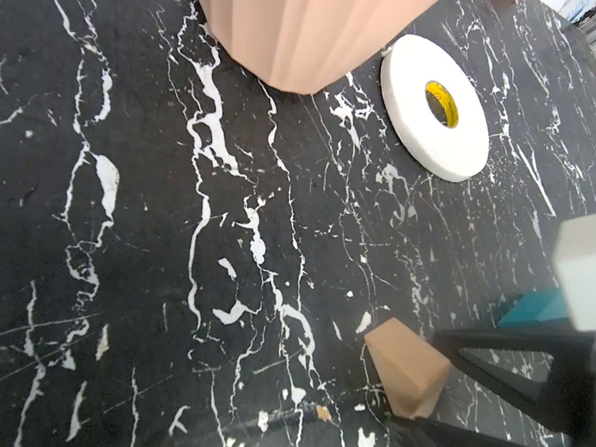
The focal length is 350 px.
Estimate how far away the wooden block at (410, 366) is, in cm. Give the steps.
Actual size ≈ 3.5 cm
Edges: (380, 378), (442, 354)
Apparent size = √((442 - 380)² + (378 - 354)²) = 66 px
Depth = focal length · actual size / apparent size = 350 · 3.5 / 66 = 18.6 cm
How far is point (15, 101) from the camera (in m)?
0.144
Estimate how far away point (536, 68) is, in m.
0.446
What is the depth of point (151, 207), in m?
0.160
